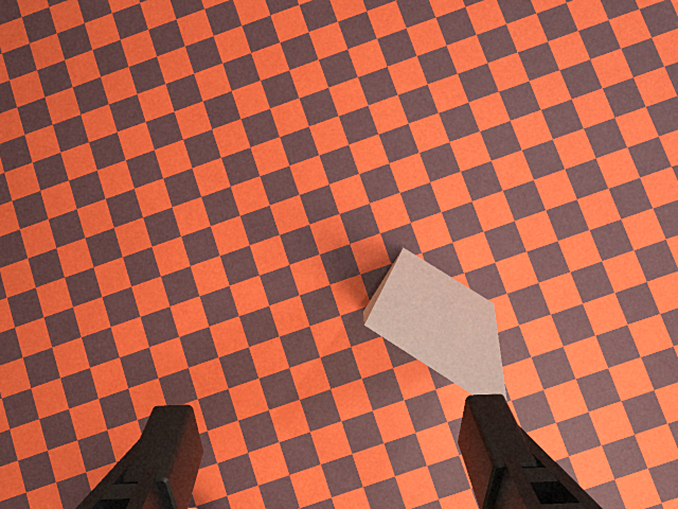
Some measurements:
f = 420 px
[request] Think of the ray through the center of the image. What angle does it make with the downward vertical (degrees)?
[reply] 5°
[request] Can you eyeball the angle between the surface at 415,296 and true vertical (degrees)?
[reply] 26°
